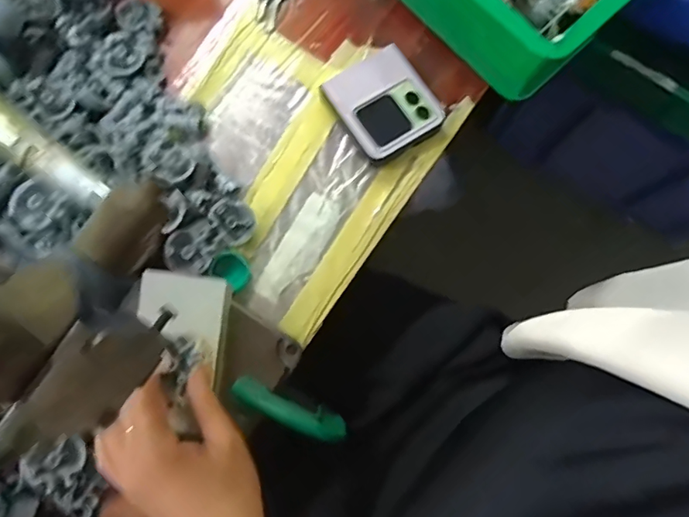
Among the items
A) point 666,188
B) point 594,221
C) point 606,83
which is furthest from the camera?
point 594,221

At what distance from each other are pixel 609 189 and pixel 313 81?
36.39 inches

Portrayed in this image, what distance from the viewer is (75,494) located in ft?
1.171

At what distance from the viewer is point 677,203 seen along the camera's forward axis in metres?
1.056

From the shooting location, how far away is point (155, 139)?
40.9cm

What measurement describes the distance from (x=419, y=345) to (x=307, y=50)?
12.64 inches

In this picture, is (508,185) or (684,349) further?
(508,185)

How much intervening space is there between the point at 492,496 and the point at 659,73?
0.699 meters

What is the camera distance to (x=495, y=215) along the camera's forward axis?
4.093ft

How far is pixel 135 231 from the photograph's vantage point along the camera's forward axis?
0.215 meters

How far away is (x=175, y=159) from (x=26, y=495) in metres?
0.266

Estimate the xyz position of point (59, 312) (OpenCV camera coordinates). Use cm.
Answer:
(-9.9, 1.9, 17.1)

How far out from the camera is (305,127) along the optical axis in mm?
433

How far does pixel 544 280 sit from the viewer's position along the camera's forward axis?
1.243m

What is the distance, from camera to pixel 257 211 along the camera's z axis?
424mm

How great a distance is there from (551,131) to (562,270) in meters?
0.349

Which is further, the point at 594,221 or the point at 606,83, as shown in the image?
the point at 594,221

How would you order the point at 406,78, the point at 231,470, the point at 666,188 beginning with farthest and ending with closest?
the point at 666,188 > the point at 406,78 > the point at 231,470

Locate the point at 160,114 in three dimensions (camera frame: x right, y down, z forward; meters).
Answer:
(-0.158, -0.124, 0.424)

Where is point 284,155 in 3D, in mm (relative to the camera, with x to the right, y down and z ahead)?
(-52, -89, 430)

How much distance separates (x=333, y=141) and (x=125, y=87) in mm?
187

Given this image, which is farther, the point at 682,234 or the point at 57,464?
the point at 682,234

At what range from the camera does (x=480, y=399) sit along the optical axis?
1.310 ft
